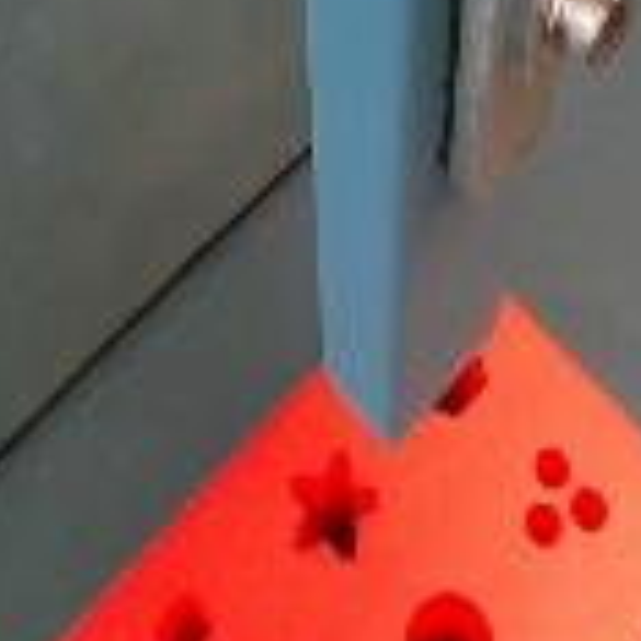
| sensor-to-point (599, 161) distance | 0.49 meters |
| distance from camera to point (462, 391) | 0.41 meters |
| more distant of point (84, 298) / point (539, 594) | Point (84, 298) |
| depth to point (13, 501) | 0.43 meters |
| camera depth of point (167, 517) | 0.42 meters |
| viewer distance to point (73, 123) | 0.43 meters |
